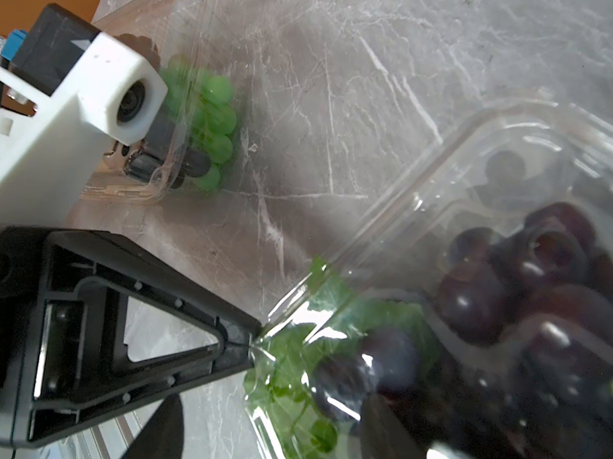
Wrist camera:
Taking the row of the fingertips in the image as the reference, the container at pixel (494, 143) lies above it.
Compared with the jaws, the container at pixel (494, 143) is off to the right.
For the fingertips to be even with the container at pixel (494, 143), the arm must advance 9.1 centimeters.
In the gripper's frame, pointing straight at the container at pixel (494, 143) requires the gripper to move up.
